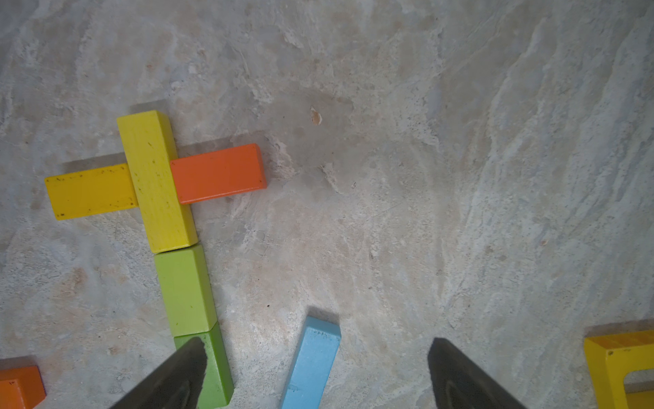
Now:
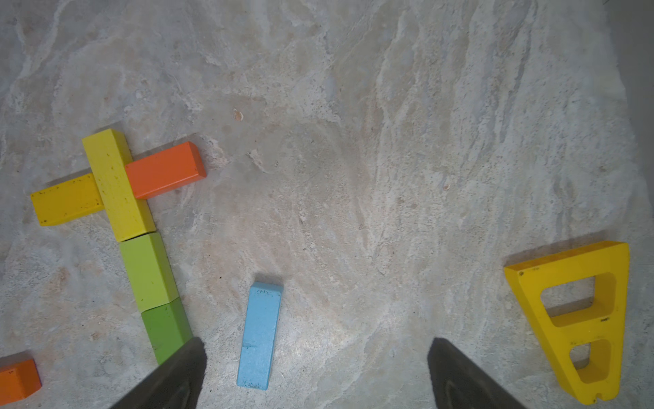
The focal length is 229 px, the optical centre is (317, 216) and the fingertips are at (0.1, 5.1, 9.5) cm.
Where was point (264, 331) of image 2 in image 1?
[315, 375]
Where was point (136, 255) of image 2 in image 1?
[174, 272]
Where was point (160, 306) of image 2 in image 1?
[198, 334]
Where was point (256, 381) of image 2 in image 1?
out of view
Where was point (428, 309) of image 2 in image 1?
[494, 370]
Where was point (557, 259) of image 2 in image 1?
[649, 341]
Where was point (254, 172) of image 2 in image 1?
[326, 191]
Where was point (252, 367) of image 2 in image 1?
out of view
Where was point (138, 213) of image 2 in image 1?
[182, 223]
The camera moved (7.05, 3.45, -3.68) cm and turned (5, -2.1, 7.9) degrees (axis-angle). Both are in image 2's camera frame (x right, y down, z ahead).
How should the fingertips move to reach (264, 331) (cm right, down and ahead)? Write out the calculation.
Same point in image 1: (315, 375)
Lens distortion: small
With the camera's turn undone = (315, 375) rotated by (-5, 2.1, -7.9) degrees = (348, 405)
Parallax in x = 348 - 264 = 84 px
Pixels from centre = 348 - 317 = 31 px
Depth = (focal length * move right - pixels from centre * move ahead) / parallax = (229 * 7.05 - 31 * (-3.68)) / 84 = (1614.45 - (-114.08)) / 84 = 1728.53 / 84 = 20.6 cm
Right of the camera ~ -4.7 cm
Down from the camera ~ 9.5 cm
From the fingertips = (right, down, depth) - fingertips = (-4.7, 9.5, 20.6) - (0.1, 5.1, 9.5) = (-4.8, 4.4, 11.1) cm
Between the fingers? no
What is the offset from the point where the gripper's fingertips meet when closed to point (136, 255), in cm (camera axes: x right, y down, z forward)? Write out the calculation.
Same point in image 1: (174, 272)
Lens distortion: small
With the camera's turn undone = (174, 272) rotated by (-5, 2.1, -7.9) degrees = (192, 311)
Parallax in x = 192 - 136 = 56 px
Pixels from centre = 192 - 317 = -125 px
Depth = (focal length * move right - pixels from centre * move ahead) / parallax = (229 * 7.05 - (-125) * (-3.68)) / 56 = (1614.45 - 460) / 56 = 1154.45 / 56 = 20.6 cm
Right of the camera ~ -16.3 cm
Down from the camera ~ 3.2 cm
From the fingertips = (right, down, depth) - fingertips = (-16.3, 3.2, 20.6) - (0.1, 5.1, 9.5) = (-16.4, -1.9, 11.1) cm
Between the fingers? no
